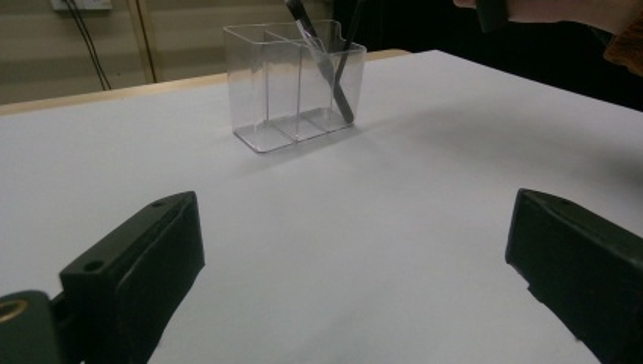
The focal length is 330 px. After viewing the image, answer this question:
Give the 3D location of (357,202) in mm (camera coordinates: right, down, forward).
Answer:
(28, 16, 264)

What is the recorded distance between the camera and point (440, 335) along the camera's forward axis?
17.7 centimetres

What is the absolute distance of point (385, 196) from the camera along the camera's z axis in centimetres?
27.3

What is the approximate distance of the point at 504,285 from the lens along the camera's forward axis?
0.208m

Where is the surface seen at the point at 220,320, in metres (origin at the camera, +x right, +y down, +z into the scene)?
(-0.054, 0.074, 0.174)

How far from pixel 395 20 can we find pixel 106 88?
1.235 metres

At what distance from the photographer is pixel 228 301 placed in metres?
0.184

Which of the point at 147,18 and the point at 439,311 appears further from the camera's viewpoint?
the point at 147,18

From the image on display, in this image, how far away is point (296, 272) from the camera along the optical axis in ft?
0.669

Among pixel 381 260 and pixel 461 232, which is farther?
pixel 461 232

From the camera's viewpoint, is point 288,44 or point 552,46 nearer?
point 288,44

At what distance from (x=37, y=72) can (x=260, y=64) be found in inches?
51.70

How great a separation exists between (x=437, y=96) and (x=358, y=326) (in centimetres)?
38.7

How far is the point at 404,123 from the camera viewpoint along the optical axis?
0.389m

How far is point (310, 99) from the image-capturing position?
0.311 m

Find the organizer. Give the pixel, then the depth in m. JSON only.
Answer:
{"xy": [296, 84], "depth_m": 0.291}

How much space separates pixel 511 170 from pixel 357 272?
0.213 m

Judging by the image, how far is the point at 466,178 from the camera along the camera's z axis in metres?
0.305
